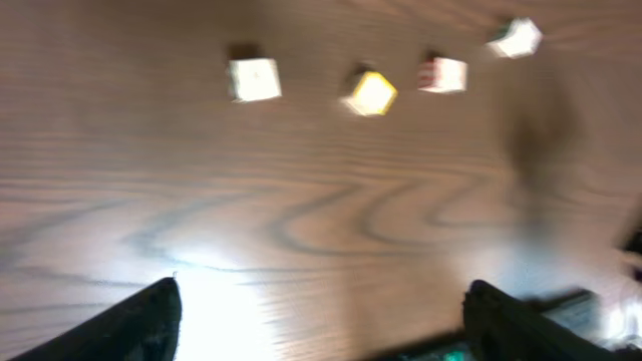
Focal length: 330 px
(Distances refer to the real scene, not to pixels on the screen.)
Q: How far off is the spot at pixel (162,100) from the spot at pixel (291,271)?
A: 19.2 cm
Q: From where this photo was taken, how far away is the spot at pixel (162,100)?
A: 25.9 cm, roughly.
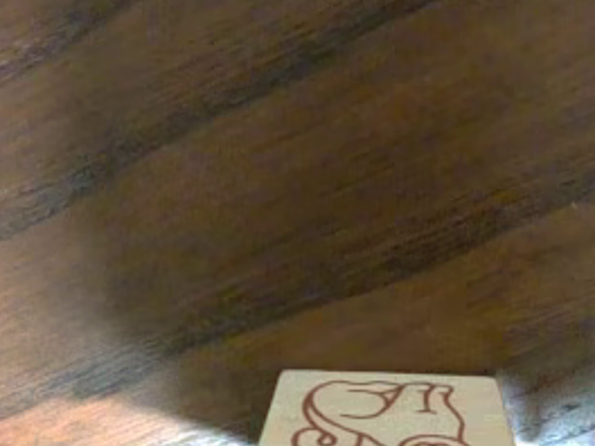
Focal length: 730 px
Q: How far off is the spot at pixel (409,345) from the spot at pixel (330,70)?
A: 3.8 cm
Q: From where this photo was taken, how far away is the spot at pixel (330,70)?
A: 9.2 cm, roughly.
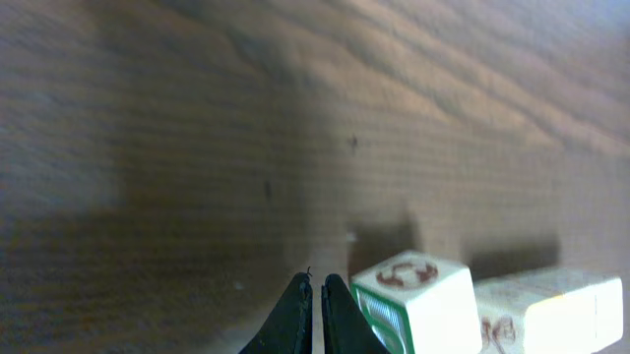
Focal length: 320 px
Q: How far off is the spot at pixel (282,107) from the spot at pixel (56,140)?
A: 6.2 cm
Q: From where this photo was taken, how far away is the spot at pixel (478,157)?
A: 15.9 cm, roughly.
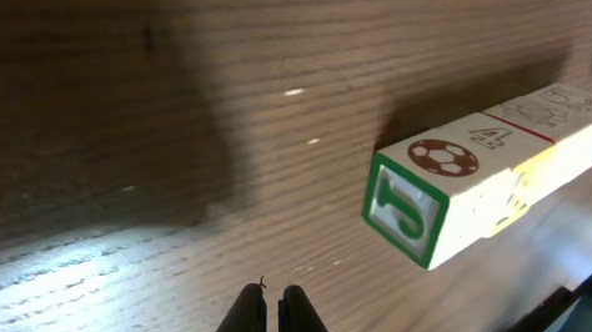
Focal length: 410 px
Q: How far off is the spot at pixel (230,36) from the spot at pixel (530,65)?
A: 14.4 cm
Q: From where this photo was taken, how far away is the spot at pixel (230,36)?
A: 8.2 cm, roughly.
